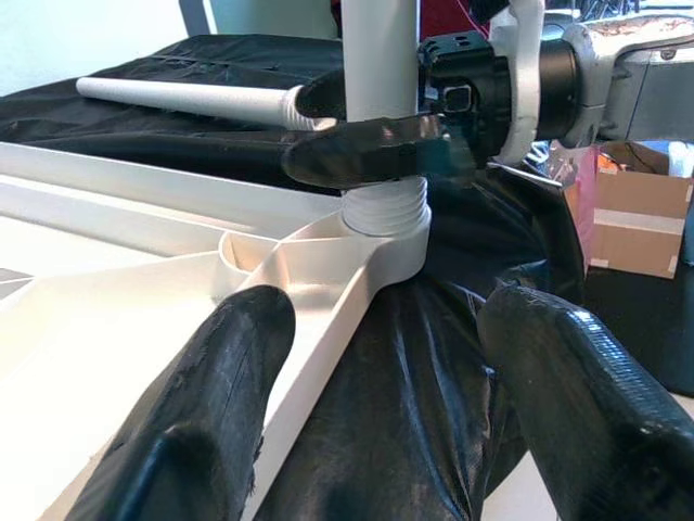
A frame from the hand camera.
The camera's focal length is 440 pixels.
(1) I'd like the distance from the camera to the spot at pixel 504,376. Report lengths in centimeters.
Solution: 9.3 cm
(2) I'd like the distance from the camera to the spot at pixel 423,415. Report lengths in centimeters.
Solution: 19.1 cm
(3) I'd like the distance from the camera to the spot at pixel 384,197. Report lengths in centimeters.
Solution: 23.1 cm
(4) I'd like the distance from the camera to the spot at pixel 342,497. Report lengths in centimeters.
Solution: 16.5 cm
